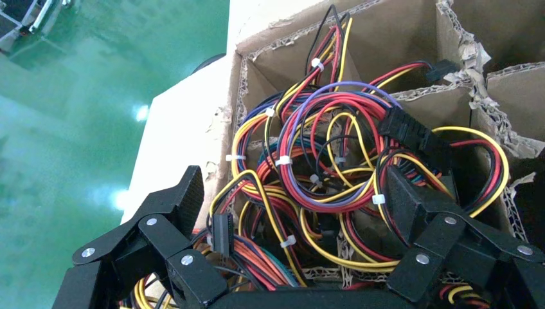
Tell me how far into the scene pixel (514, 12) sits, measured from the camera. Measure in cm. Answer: Around 20.7 centimetres
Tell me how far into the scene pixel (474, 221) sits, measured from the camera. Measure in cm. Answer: Around 10.4 centimetres
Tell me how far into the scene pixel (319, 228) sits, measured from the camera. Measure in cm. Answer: Around 17.5 centimetres
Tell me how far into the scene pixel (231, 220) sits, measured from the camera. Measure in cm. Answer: Around 16.4 centimetres
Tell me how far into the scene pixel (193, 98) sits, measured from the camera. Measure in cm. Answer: Around 26.7 centimetres
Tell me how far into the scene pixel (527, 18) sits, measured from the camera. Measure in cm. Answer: Around 21.1 centimetres
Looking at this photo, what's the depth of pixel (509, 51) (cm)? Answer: Around 23.9 centimetres
